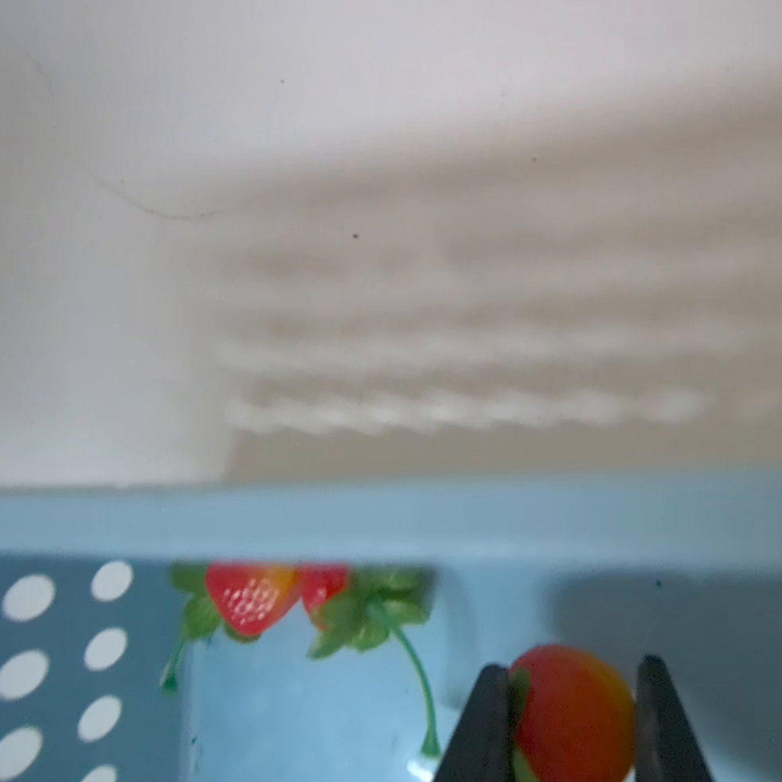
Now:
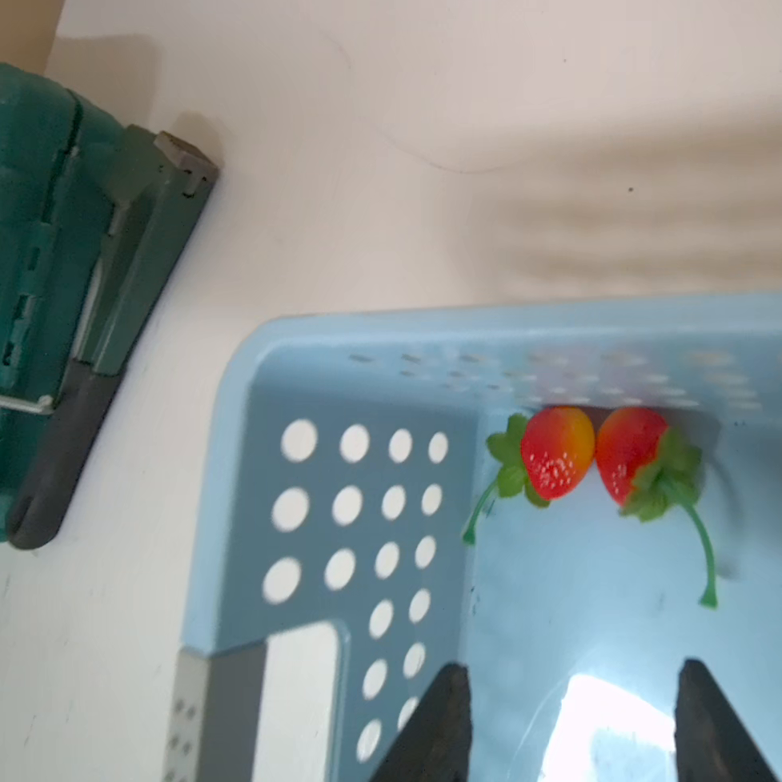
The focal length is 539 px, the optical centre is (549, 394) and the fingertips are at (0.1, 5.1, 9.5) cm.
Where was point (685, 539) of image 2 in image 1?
[406, 672]
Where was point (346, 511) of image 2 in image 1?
out of view
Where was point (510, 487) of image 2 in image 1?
[202, 625]
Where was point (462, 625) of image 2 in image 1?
out of view
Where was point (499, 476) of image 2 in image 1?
[187, 612]
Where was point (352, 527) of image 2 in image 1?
out of view
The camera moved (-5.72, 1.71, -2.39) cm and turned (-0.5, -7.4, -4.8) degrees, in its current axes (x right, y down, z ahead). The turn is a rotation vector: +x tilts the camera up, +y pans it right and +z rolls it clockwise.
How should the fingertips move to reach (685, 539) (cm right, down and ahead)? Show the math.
Match in image 1: (406, 672)
Lens distortion: small
With the camera's turn undone = (406, 672) rotated by (0.5, 7.4, 4.8) degrees = (457, 649)
Disparity in x = 457 - 685 = -228 px
Pixels from centre = 457 - 549 = -92 px
Depth = (focal length × move right - pixels from centre × move ahead) / disparity = (539 × (-5.72) - (-92) × (-2.39)) / (-228) = (-3083.08 - 219.88) / (-228) = -3302.96 / (-228) = 14.5 cm
Right of the camera ≈ 3.7 cm
Down from the camera ≈ 3.6 cm
From the fingertips = (right, down, depth) - fingertips = (3.7, 3.6, 14.5) - (0.1, 5.1, 9.5) = (3.6, -1.5, 5.0) cm
If I closed now, would that point be between the fingertips? no
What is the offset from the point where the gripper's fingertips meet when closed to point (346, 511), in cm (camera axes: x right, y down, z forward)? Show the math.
Match in image 1: out of view, so can't triangulate
Depth by eye ≈ 14.0 cm
Right of the camera ≈ -5.3 cm
Down from the camera ≈ 2.8 cm
From the fingertips = (right, down, depth) - fingertips = (-5.3, 2.8, 14.0) - (0.1, 5.1, 9.5) = (-5.4, -2.3, 4.5) cm
If I closed now, would that point be between the fingertips? no
